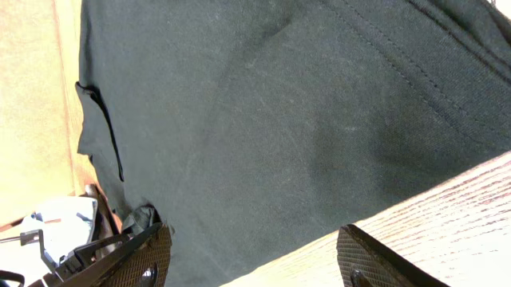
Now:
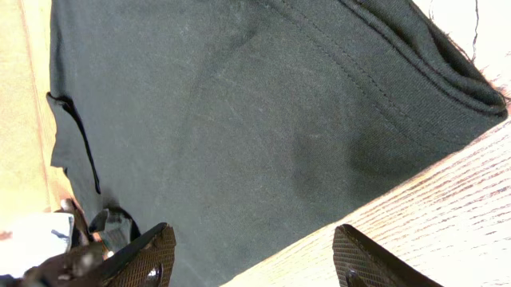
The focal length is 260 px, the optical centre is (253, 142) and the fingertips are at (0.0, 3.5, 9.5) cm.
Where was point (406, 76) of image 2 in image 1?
[463, 65]
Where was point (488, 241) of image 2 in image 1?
out of view
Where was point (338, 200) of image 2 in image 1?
[372, 196]
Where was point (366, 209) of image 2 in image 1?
[400, 207]
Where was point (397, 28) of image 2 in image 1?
[452, 13]
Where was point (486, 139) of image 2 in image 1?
out of view
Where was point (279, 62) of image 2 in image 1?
[314, 52]
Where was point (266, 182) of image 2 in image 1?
[294, 175]
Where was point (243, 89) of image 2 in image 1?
[274, 80]
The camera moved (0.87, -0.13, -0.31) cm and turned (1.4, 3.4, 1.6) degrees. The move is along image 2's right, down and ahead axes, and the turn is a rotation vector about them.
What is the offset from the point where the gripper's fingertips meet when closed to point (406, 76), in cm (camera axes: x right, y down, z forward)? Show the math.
Same point in image 1: (463, 65)
Lens distortion: small
Corrected for the turn = (463, 65) rotated by (-1.4, -3.4, -1.6) degrees = (435, 70)
Parallax in x = 435 - 406 = 29 px
Pixels from centre = 435 - 253 = 182 px
Depth = (focal length × move right - pixels from centre × move ahead) / parallax = (260 × 0.87 - 182 × (-0.31)) / 29 = (226.2 - (-56.42)) / 29 = 282.62 / 29 = 9.7 cm
Right of the camera = (x - centre x) × depth / focal length = (406 - 253) × 9.7 / 260 = 5.7 cm
Down from the camera = (y - centre y) × depth / focal length = (76 - 142) × 9.7 / 260 = -2.5 cm
Offset = (right, down, depth) - fingertips = (5.7, -2.5, 9.7) - (0.0, 3.5, 9.5) = (5.7, -6.0, 0.2) cm
Would closing now pinch that exact spot? no
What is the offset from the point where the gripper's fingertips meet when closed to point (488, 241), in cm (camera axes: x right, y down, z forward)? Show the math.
Same point in image 1: out of view, so can't triangulate
Depth by eye ≈ 10.6 cm
Right of the camera = (x - centre x) × depth / focal length = (488 - 253) × 10.6 / 260 = 9.6 cm
Down from the camera = (y - centre y) × depth / focal length = (241 - 142) × 10.6 / 260 = 4.0 cm
Offset = (right, down, depth) - fingertips = (9.6, 4.0, 10.6) - (0.0, 3.5, 9.5) = (9.6, 0.5, 1.1) cm
Would closing now pinch that exact spot? no
